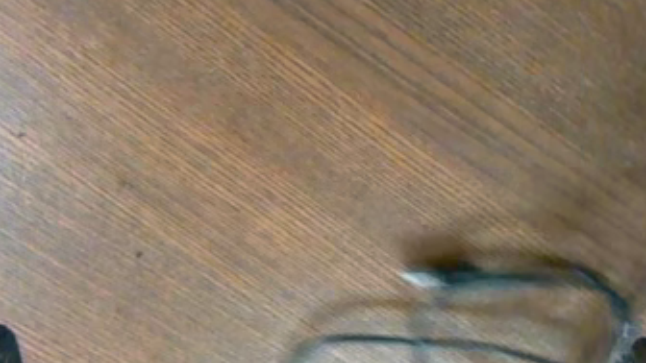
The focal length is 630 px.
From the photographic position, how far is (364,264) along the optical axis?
270mm

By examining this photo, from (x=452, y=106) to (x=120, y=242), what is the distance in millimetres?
150

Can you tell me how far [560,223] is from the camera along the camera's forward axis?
0.268 meters

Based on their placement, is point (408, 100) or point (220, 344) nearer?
point (408, 100)

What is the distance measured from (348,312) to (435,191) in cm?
6.5

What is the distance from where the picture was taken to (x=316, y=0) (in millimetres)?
245

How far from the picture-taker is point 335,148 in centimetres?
25.8

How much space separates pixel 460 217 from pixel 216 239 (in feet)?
0.340

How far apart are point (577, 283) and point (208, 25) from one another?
192 mm

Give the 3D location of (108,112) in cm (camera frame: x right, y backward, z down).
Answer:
(-8.6, -25.2, -2.8)

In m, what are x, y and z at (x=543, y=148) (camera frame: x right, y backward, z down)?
(0.093, -0.261, -0.014)

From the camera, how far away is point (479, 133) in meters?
0.258

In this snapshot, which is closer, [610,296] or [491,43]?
[491,43]

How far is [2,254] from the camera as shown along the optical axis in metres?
0.264

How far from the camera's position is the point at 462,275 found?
0.272 meters

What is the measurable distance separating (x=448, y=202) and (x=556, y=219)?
48mm

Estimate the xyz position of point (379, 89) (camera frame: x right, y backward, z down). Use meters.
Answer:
(0.023, -0.253, -0.038)

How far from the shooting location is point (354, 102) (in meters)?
0.254

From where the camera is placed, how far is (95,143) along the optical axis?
0.255 meters

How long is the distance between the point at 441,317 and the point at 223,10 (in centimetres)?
16.0

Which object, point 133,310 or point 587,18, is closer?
point 587,18
